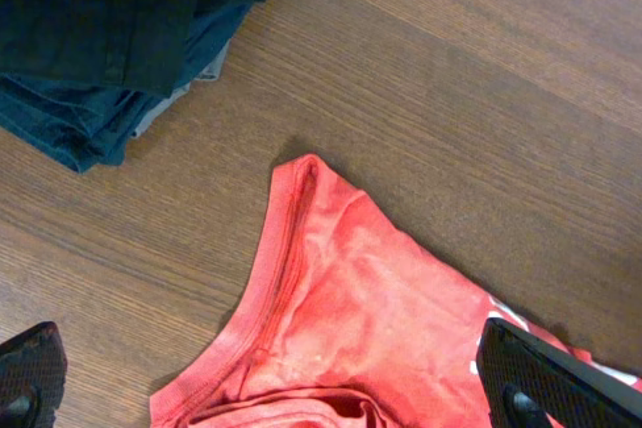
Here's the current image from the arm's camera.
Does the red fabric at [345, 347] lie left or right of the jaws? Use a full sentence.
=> In the photo, the red fabric at [345, 347] is found to the right of the gripper.
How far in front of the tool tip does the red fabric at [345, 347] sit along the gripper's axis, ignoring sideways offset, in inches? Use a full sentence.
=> In the pointing direction, the distance still to close between the jaws and the red fabric at [345, 347] is 6.0 in.
